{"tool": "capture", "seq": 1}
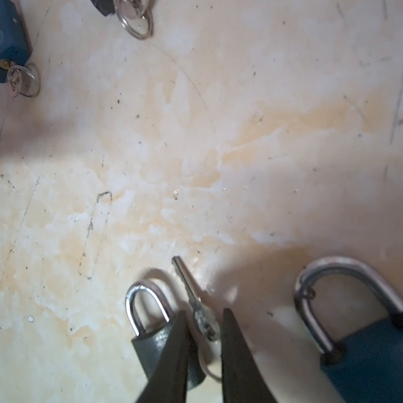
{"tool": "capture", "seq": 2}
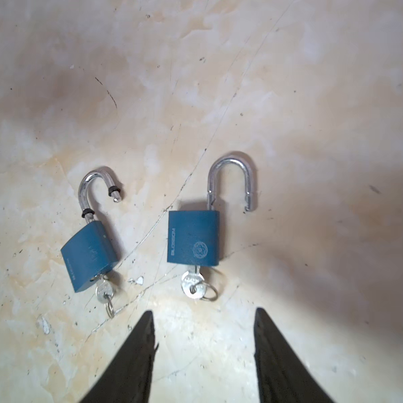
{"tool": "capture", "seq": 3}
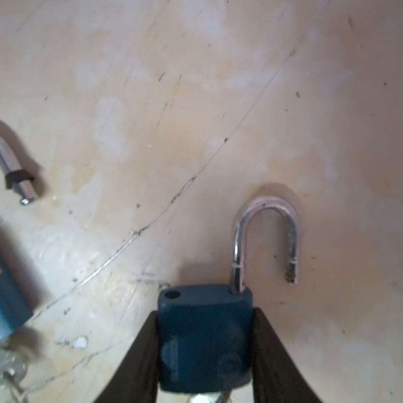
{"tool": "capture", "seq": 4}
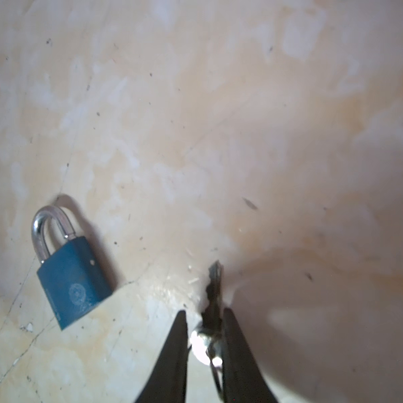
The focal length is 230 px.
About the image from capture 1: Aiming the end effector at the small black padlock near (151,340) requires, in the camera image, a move down.
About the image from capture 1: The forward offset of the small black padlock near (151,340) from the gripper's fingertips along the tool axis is 0.6 cm.
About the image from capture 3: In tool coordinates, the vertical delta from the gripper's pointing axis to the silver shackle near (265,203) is 4.2 cm up.
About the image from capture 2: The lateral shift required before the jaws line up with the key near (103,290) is 7.7 cm to the left.
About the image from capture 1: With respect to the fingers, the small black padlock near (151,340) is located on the left.
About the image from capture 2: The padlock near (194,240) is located 6.1 cm from the end effector's fingertips.
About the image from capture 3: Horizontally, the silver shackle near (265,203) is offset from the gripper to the right.
